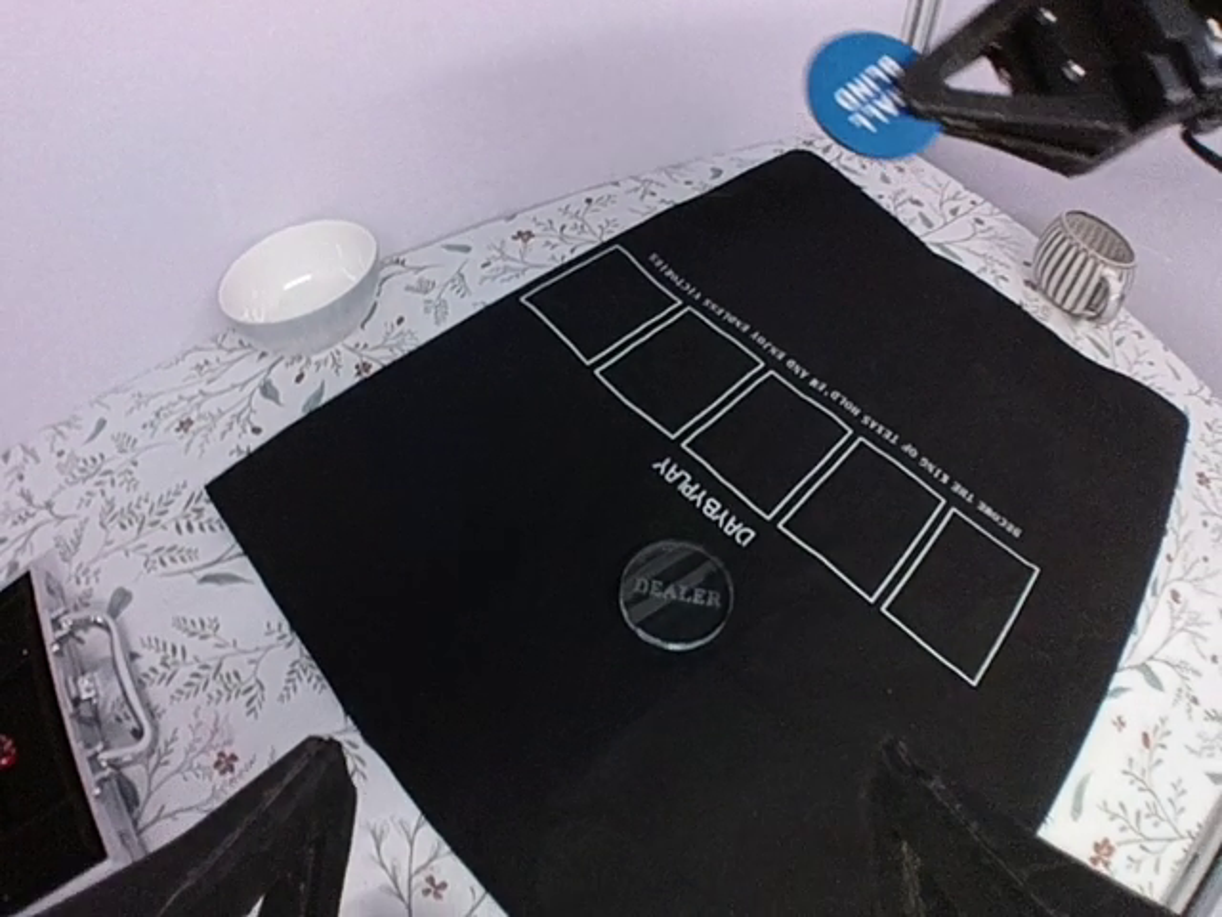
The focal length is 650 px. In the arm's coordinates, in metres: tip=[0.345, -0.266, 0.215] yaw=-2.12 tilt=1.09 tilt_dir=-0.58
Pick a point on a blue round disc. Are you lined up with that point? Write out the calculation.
Blue round disc: at (854, 100)
Going straight down, the gripper lands at: (585, 840)
Gap right in the picture ≈ 0.077 m
Gap up in the picture ≈ 0.179 m
Picture right, in the arm's axes = (cos(yaw), sin(yaw)) = (cos(-2.12), sin(-2.12)) = (-0.522, -0.853)
Picture up, in the arm's axes = (-sin(yaw), cos(yaw)) = (0.853, -0.522)
Move = gap right × picture right + gap up × picture up = 0.077 × (-0.522, -0.853) + 0.179 × (0.853, -0.522) = (0.112, -0.159) m
New position = tip + move = (0.345, -0.266) + (0.112, -0.159) = (0.457, -0.425) m
Distance to move = √(0.112² + (-0.159)²) = 0.194 m
Lined up (within 0.02 m)? 0.194 ≥ 0.02, so no
